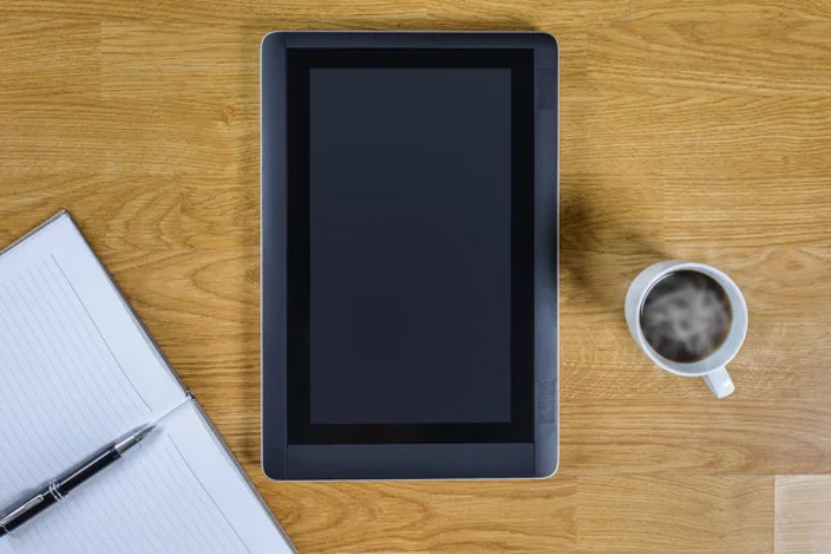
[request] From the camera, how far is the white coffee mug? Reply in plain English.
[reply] Close to 85.4 centimeters.
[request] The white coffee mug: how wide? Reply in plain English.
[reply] I'd estimate 8.8 centimeters.
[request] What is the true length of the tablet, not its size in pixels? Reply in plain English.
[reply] About 35.4 centimeters, I think.
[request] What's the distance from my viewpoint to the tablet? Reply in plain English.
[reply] It's roughly 87.7 centimeters from the lens.
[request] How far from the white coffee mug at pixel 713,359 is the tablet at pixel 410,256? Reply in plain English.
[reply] About 25.2 centimeters.
